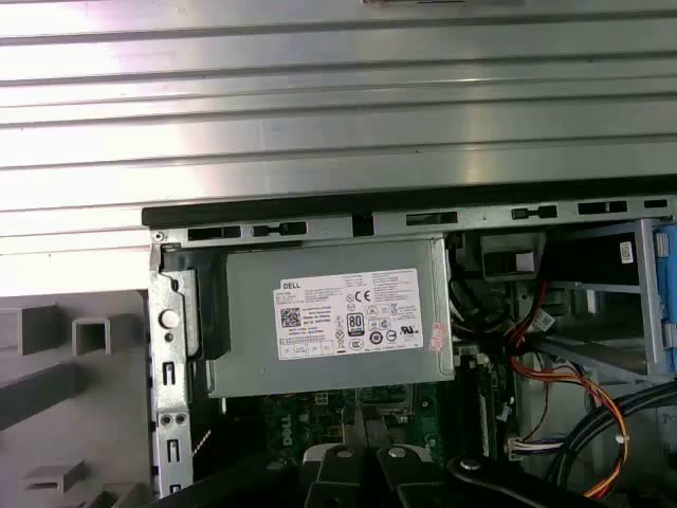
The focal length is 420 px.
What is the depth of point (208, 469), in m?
0.228
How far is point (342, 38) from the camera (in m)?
0.389
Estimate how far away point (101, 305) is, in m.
0.371
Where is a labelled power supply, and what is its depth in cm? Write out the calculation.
Position in the image: (333, 318)
Opposite edges: (228, 324), (448, 307)
Apparent size = √((448 - 228)² + (324 - 307)²) = 221 px
Physical size ≈ 11.7 cm
Depth = focal length · physical size / apparent size = 420 · 11.7 / 221 = 22.2 cm
